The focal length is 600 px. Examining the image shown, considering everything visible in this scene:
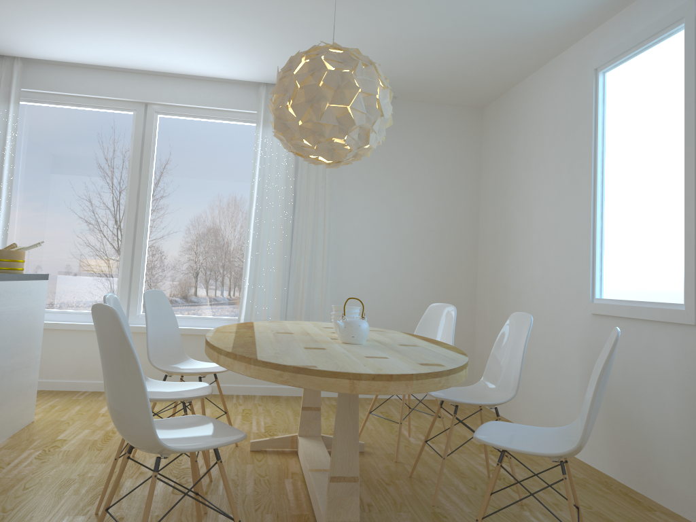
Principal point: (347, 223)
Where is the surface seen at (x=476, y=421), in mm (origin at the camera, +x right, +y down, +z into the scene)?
(986, 1516, 4607)

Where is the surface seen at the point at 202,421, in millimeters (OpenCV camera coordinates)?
(-536, 732, 2224)

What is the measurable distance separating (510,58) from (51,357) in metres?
4.31

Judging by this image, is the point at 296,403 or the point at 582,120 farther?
the point at 296,403

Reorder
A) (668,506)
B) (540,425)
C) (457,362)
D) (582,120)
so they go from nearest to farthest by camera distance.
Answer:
(457,362), (668,506), (582,120), (540,425)

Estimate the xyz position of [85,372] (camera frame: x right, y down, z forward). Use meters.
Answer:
(-2.15, 1.23, 4.93)

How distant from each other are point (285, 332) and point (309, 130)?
106 cm

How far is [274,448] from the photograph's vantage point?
352cm

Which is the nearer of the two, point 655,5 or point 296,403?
point 655,5

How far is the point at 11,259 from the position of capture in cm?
364

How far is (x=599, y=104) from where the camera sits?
3710mm

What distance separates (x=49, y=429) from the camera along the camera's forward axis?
12.2 ft

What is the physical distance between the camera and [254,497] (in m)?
2.77

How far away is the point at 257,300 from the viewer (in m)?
5.09

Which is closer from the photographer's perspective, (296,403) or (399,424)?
(399,424)

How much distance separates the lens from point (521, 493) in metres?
3.02

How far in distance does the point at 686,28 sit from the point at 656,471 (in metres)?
2.21

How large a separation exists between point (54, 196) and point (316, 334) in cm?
313

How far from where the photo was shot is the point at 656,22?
10.5ft

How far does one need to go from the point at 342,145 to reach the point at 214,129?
2.76 m

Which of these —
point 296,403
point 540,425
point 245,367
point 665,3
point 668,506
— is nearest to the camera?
point 245,367

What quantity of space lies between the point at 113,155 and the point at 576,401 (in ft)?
13.5

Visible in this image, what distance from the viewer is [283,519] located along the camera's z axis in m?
2.53
